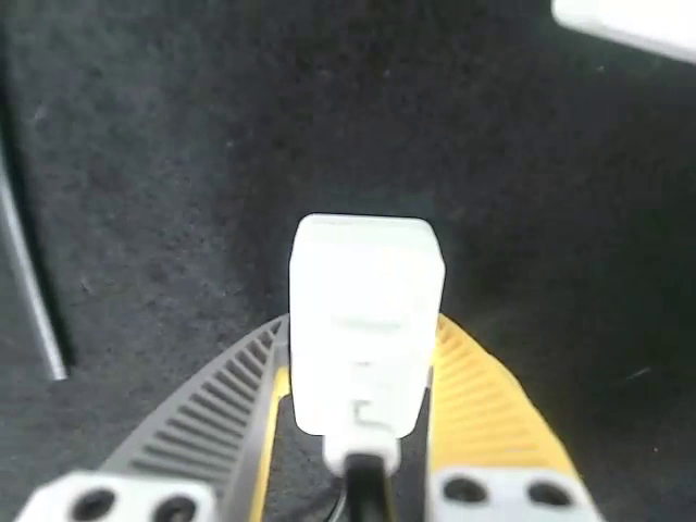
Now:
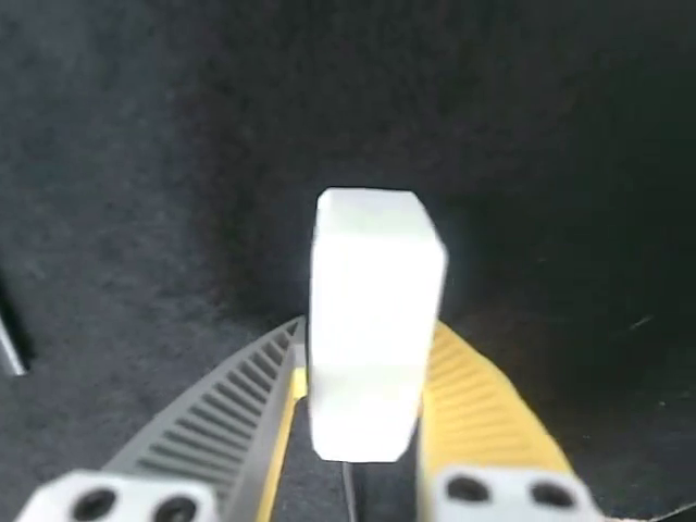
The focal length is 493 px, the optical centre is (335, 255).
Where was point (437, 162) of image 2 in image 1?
[460, 217]
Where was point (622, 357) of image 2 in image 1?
[620, 403]
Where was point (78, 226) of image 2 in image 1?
[132, 250]
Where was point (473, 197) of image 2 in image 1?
[491, 249]
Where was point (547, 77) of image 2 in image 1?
[565, 150]
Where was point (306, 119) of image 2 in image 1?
[345, 171]
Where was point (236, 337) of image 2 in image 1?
hidden
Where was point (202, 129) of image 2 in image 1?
[252, 175]
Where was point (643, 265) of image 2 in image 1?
[644, 321]
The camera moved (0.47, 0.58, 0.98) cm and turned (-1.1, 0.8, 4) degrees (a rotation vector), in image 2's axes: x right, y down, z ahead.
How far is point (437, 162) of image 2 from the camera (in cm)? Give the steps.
Match in image 1: (460, 217)
Lens distortion: small
Without the rotation = (460, 217) rotated by (1.1, -0.8, -4) degrees = (450, 199)
Shift in y = 199 - 162 = 37 px
Pixels from centre = 199 - 255 = -56 px
Depth = (focal length * move down - pixels from centre * move ahead) / shift = (493 * 0.58 - (-56) * 0.98) / 37 = (285.94 - (-54.88)) / 37 = 340.82 / 37 = 9.2 cm
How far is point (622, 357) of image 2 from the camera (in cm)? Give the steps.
Match in image 1: (620, 403)
Lens distortion: small
Without the rotation = (620, 403) rotated by (1.1, -0.8, -4) degrees = (619, 372)
Shift in y = 372 - 357 = 15 px
Pixels from centre = 372 - 255 = 117 px
Depth = (focal length * move down - pixels from centre * move ahead) / shift = (493 * 0.58 - 117 * 0.98) / 15 = (285.94 - 114.66) / 15 = 171.28 / 15 = 11.4 cm
